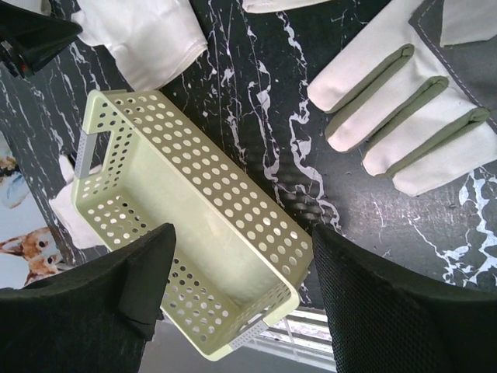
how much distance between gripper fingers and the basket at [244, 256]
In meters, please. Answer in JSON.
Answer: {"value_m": 0.259}
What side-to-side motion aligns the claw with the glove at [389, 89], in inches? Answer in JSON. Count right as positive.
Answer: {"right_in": 4.2}
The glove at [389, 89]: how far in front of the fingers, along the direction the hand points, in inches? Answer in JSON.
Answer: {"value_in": 4.8}
